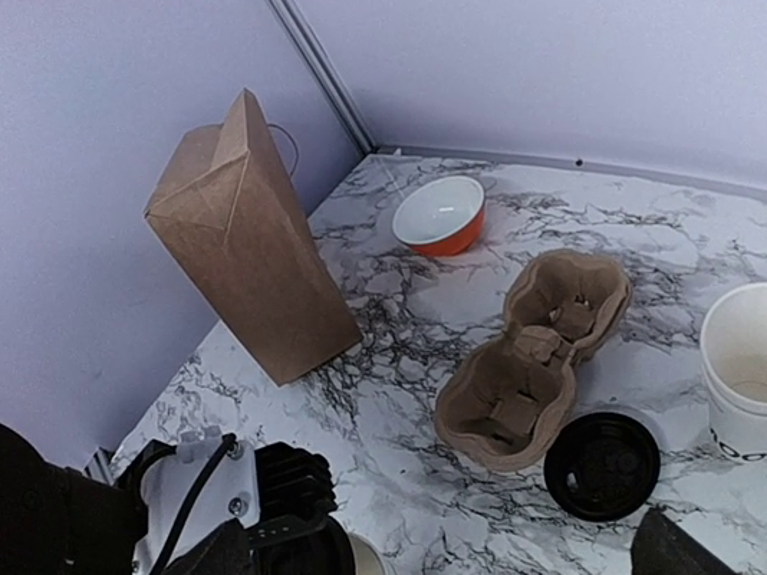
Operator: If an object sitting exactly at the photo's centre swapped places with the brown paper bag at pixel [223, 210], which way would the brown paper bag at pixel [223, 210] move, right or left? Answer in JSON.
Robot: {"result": "right"}
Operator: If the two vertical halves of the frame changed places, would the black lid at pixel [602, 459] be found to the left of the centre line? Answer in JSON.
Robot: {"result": "yes"}
